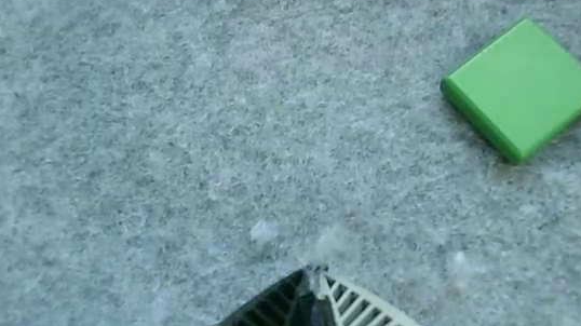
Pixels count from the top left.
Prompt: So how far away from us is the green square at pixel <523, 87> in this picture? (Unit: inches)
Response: 6 in.

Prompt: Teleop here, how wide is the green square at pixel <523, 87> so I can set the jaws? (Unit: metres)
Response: 0.04 m.

